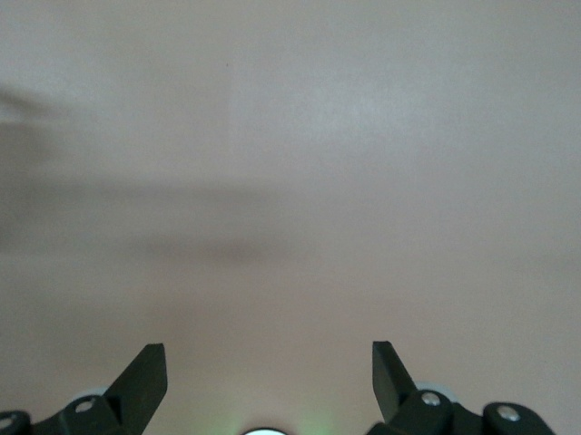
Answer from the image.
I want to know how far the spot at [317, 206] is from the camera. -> Depth: 60.2 centimeters.
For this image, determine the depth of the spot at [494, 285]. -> I'd say 62.8 centimeters.
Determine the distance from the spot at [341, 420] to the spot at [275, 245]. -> My estimate is 38.7 centimeters.
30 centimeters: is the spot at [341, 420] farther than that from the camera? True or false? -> True.
